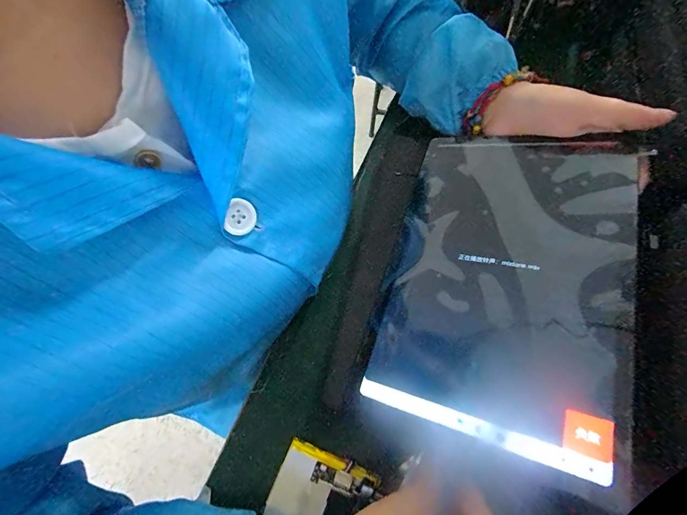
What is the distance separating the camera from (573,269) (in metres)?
0.21

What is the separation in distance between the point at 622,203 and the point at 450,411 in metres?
0.18

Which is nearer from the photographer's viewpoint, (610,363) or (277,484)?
(610,363)

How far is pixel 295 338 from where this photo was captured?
9.87 inches

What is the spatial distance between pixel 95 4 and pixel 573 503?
0.30 metres

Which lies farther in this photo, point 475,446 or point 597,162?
point 597,162

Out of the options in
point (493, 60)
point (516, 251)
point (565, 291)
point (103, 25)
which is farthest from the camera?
point (493, 60)

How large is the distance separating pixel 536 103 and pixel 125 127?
283mm

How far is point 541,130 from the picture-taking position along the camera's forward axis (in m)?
0.26

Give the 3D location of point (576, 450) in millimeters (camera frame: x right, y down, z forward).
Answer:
(120, 99, 164)

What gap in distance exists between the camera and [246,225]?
181 mm

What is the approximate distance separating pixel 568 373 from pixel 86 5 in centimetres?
28.6

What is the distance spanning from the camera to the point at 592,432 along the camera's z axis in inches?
6.49

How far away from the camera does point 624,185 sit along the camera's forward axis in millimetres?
218

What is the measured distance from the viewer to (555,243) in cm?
21.8

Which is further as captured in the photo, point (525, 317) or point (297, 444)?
point (297, 444)

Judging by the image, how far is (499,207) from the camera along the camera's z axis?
246 mm

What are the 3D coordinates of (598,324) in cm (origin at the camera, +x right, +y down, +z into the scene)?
(14.9, 3.9, 18.8)

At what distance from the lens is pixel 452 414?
0.631ft

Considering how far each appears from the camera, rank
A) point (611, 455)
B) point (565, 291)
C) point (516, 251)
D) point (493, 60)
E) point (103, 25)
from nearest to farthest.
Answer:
point (103, 25)
point (611, 455)
point (565, 291)
point (516, 251)
point (493, 60)

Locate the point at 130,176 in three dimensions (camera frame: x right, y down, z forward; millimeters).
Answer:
(-94, -36, 145)

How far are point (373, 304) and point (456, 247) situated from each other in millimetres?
77

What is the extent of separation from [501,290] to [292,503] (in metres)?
0.20
